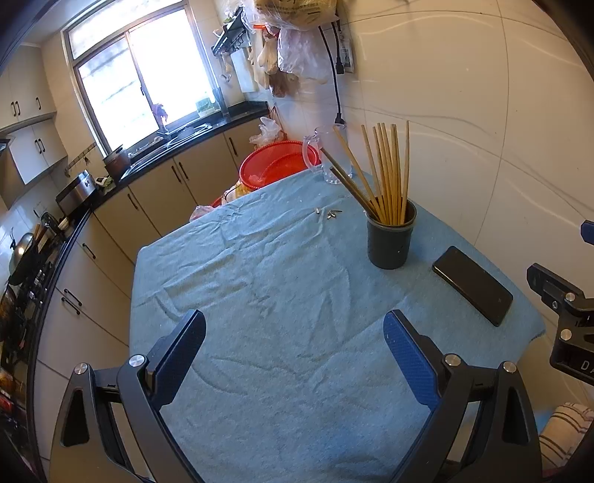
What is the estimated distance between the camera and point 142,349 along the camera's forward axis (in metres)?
0.34

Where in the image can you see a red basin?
(277,167)

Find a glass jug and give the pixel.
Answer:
[337, 141]

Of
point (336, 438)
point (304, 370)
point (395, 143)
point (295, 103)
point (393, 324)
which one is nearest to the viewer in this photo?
point (393, 324)

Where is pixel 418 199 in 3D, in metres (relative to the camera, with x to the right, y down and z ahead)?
(0.370, -0.145, 0.601)

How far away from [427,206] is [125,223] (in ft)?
5.75

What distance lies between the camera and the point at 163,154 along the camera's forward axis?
121.1cm

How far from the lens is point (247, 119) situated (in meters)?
1.30

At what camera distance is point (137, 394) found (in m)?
0.05

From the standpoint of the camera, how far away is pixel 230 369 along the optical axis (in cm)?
30.0

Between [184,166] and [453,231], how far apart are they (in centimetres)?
147.8

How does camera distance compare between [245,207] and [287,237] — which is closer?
[287,237]

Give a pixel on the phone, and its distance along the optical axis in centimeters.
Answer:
[472, 284], 29.2 centimeters

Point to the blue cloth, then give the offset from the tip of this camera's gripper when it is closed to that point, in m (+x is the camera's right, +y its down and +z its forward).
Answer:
[260, 297], offset (-0.060, 0.051, 0.255)

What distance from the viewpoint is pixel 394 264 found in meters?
0.36

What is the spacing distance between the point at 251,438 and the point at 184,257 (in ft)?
1.40

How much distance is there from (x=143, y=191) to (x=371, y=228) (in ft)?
4.91

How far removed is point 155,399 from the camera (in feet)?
0.18

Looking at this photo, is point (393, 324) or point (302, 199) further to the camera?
point (302, 199)

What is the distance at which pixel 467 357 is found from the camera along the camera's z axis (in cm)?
22.5

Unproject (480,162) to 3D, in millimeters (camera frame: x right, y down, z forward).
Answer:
(400, -185, 346)

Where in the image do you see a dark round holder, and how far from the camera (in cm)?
(391, 242), 32.4 cm
